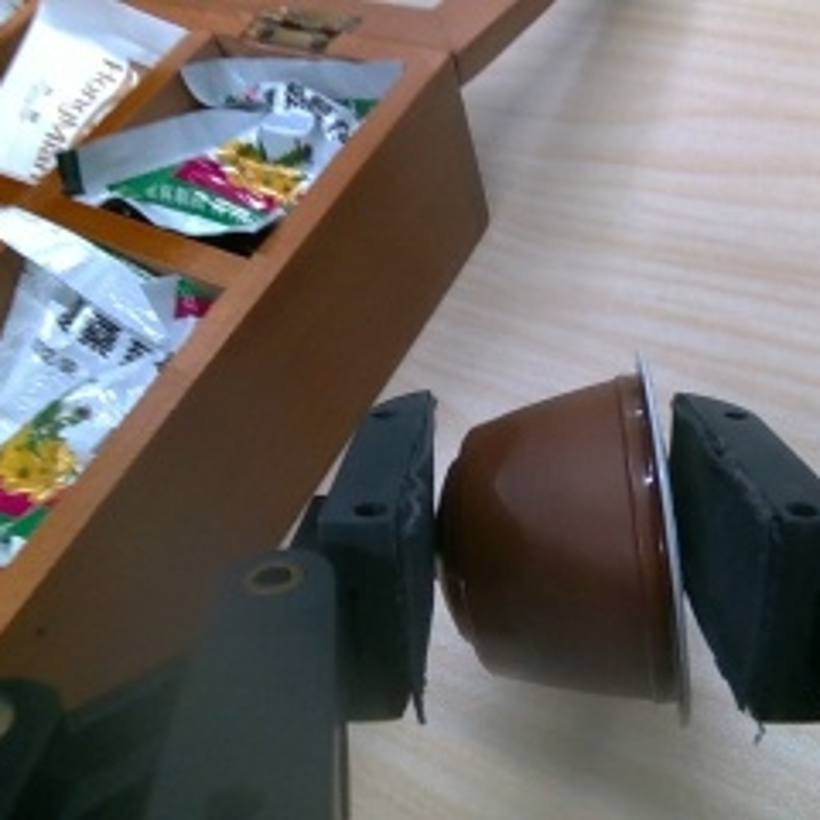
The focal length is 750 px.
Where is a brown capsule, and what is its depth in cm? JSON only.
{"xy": [558, 534], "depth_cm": 8.9}
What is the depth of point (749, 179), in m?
0.19
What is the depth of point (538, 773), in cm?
13.3
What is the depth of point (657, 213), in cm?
19.1
